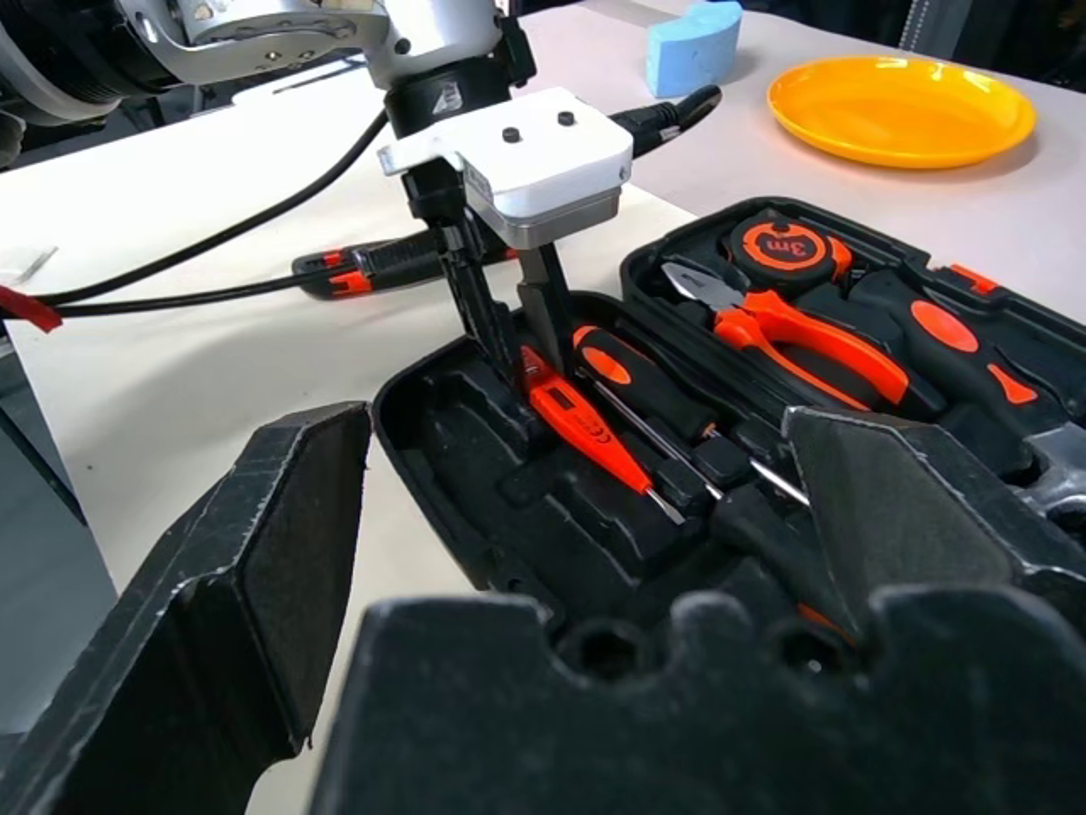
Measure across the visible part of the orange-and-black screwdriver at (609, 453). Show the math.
Real size ≈ 9.5 cm
Edge pixels: (525, 369), (680, 524)
Apparent size = √((680 - 525)² + (524 - 369)²) = 219 px
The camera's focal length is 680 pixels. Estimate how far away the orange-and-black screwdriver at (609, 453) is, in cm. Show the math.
Depth = focal length · real size / apparent size = 680 · 9.5 / 219 = 29.5 cm
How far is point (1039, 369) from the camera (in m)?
0.29
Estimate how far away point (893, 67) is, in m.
0.56
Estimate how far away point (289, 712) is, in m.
0.07
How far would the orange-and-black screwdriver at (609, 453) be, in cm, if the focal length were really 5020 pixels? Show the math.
Depth = focal length · real size / apparent size = 5020 · 9.5 / 219 = 217.8 cm
